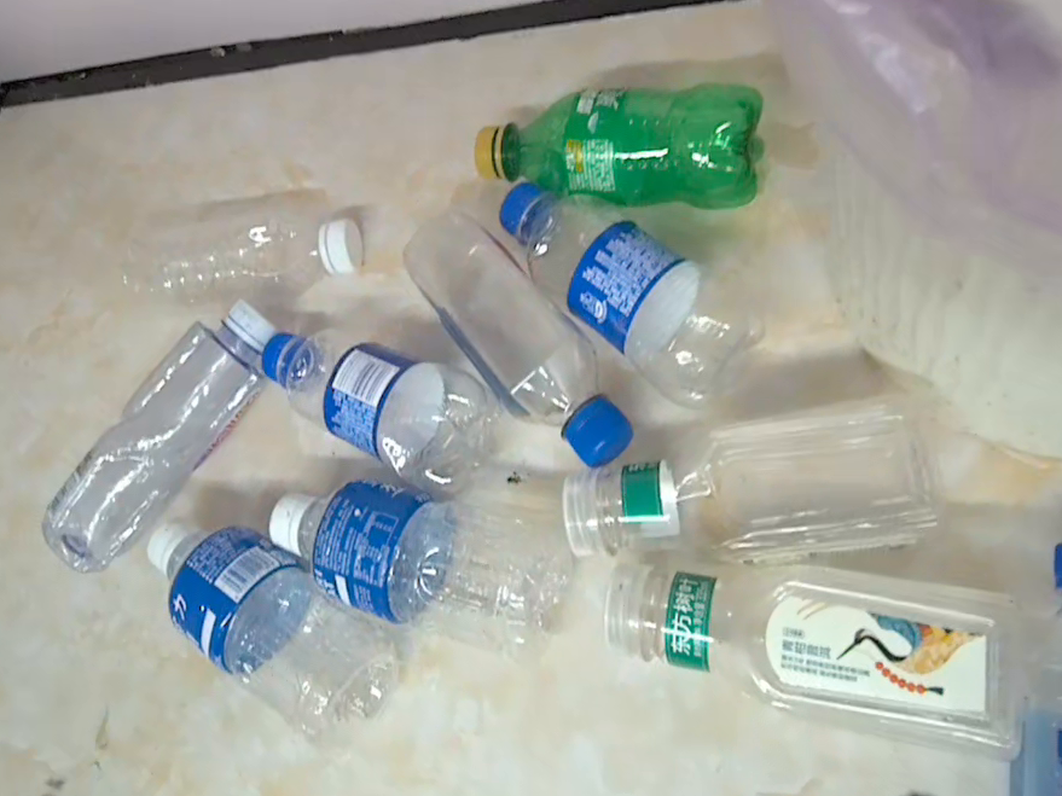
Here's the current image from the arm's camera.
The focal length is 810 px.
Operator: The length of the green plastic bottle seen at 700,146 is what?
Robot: Roughly 16.0 centimetres
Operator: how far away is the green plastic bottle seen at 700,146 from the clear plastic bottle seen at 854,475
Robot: Roughly 17.2 centimetres
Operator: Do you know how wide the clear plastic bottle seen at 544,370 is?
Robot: Roughly 5.1 centimetres
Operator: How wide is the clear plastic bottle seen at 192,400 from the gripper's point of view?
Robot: Roughly 5.2 centimetres
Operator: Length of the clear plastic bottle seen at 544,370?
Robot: Roughly 16.5 centimetres
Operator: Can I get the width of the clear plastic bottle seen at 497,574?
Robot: Roughly 6.1 centimetres
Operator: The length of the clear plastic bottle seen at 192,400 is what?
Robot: Roughly 16.5 centimetres
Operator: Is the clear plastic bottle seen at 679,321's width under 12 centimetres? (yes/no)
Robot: Yes
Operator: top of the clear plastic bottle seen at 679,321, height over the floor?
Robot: Roughly 6.1 centimetres
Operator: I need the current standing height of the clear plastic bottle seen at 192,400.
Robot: Roughly 5.1 centimetres
